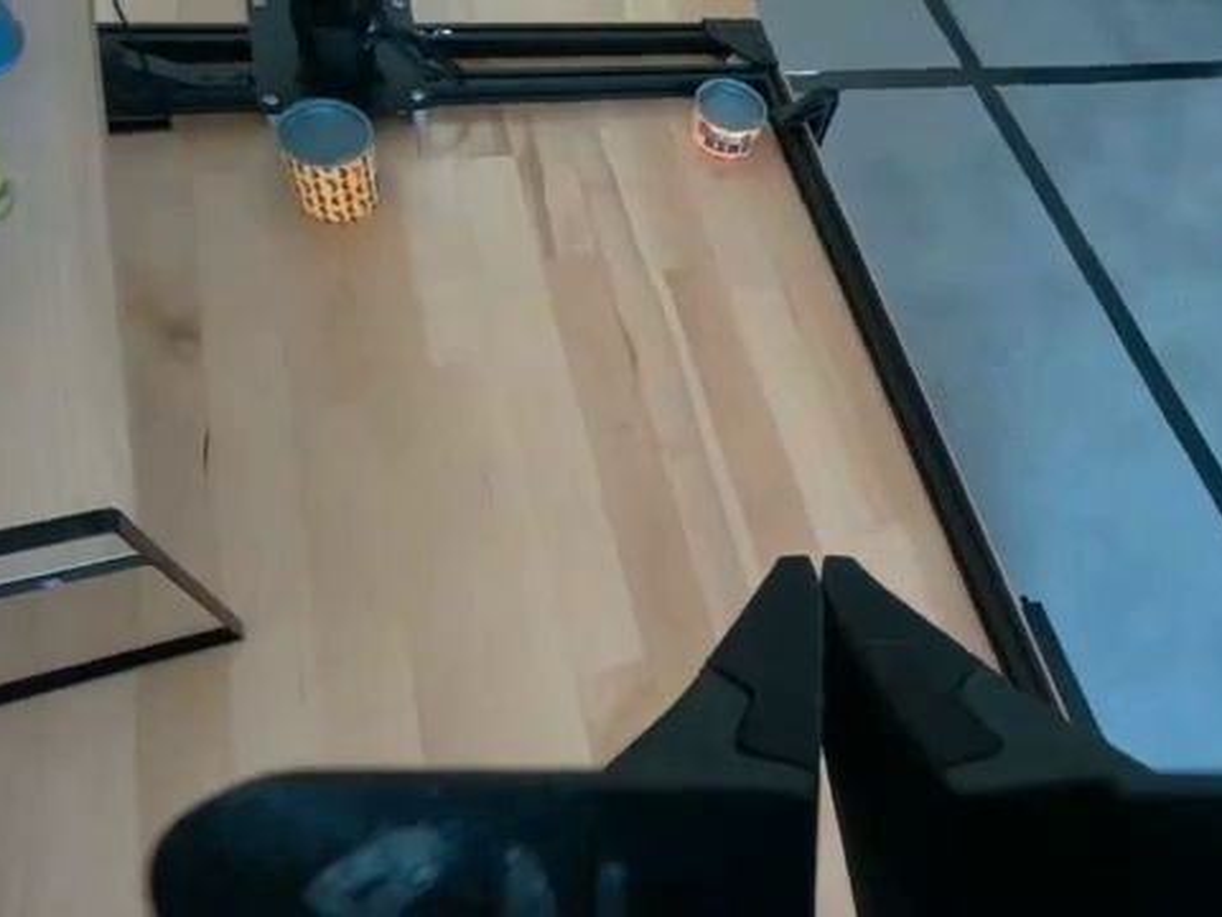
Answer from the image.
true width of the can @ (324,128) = 6 centimeters
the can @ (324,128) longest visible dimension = 9 centimeters
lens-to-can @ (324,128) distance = 58 centimeters
